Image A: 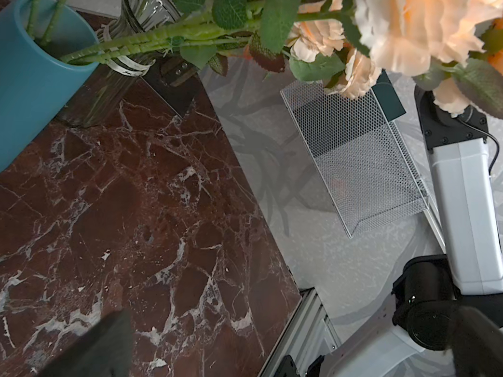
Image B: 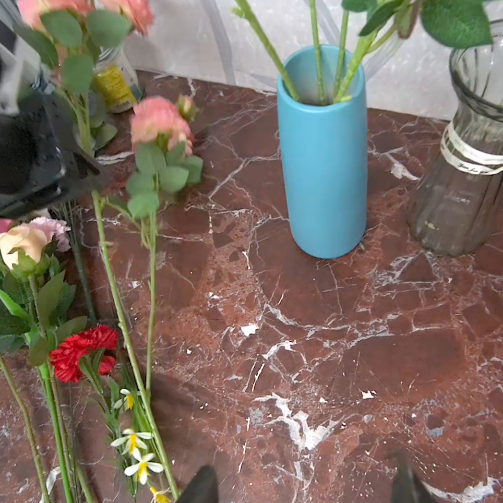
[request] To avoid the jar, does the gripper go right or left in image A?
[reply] right
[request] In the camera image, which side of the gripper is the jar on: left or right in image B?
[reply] right
